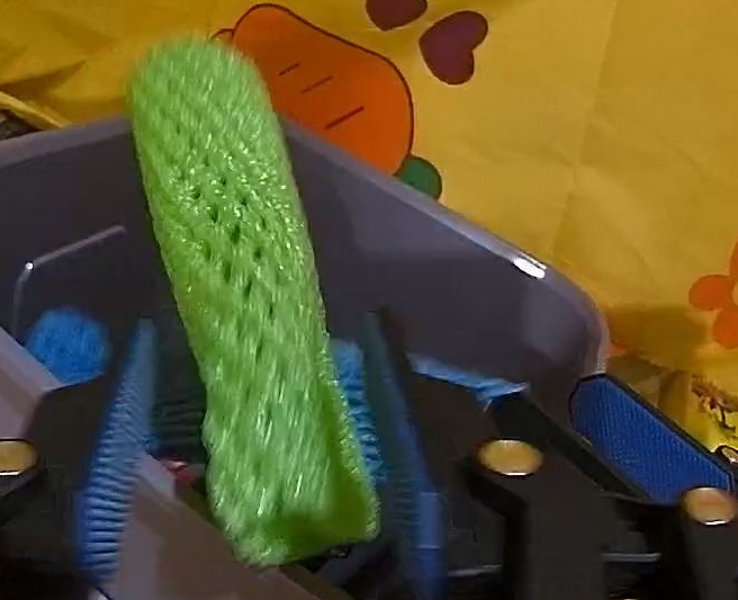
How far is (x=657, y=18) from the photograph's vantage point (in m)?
0.344

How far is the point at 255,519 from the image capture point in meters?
0.104

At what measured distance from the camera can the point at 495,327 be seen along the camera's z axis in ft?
1.145

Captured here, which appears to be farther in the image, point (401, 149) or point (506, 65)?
point (401, 149)

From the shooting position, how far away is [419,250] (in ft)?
1.144

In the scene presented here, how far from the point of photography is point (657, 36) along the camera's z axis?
350mm

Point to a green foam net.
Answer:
(235, 258)

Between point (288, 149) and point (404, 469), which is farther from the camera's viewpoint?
point (288, 149)

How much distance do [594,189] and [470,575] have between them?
0.375 m

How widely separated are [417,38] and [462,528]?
0.375 meters

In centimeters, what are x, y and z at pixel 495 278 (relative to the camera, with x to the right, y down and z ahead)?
(6.3, -0.9, 34.1)

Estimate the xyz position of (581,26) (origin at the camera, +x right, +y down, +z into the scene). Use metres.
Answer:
(0.129, -0.153, 0.366)

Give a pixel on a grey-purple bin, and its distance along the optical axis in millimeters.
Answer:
(494, 258), 338 millimeters

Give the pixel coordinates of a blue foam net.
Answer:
(66, 342)

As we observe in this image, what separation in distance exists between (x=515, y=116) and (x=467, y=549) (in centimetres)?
37.4

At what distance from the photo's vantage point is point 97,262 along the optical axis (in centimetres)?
31.0

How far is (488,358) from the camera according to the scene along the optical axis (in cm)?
35.6

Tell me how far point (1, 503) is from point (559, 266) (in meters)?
0.414

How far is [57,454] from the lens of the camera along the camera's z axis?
8.3 centimetres

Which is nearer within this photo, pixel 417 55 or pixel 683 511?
pixel 683 511
